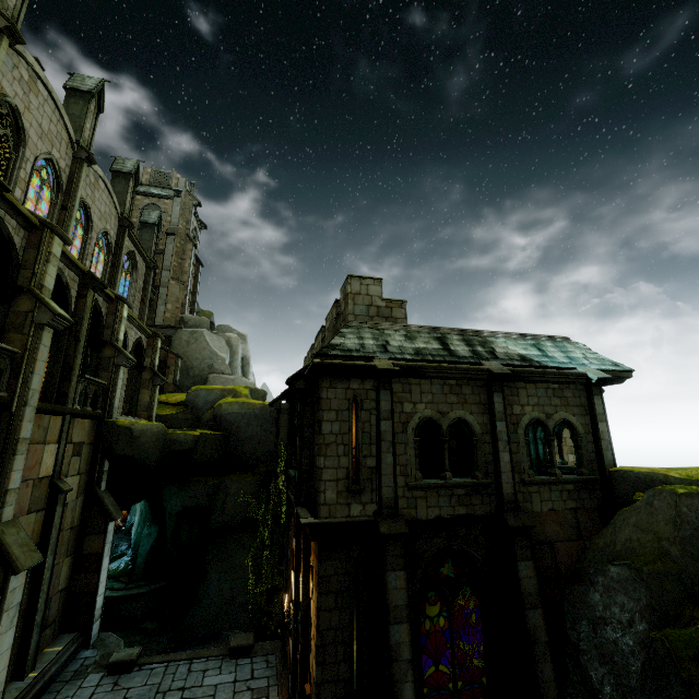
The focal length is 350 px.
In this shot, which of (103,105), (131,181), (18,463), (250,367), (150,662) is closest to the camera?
(18,463)

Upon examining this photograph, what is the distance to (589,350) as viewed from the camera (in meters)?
13.8

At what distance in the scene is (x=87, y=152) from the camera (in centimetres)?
1792

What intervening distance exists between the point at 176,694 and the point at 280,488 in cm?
824

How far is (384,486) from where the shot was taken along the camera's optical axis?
973 cm

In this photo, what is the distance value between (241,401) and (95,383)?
891cm

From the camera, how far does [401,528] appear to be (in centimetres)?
921

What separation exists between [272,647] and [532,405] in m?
13.1

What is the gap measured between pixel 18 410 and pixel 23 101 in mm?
13205

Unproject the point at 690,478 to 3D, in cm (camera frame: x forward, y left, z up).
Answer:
(968, -945, -358)

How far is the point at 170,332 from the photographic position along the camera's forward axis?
1217 inches

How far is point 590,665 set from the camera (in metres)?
8.45

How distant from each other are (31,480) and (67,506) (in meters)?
2.89

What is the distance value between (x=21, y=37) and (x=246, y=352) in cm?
2947

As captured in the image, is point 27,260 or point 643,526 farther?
point 27,260

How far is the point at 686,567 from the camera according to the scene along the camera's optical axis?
7695 millimetres

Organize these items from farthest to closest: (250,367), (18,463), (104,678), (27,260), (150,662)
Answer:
1. (250,367)
2. (150,662)
3. (104,678)
4. (27,260)
5. (18,463)

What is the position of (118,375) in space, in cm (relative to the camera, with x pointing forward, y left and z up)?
(1595, 1054, -117)

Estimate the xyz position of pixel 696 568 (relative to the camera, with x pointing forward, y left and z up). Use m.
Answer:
(7.62, -7.57, -4.78)

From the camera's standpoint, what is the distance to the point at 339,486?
31.3ft

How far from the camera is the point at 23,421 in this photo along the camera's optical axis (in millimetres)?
9734

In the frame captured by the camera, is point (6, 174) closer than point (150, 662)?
No

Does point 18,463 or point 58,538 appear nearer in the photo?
point 18,463
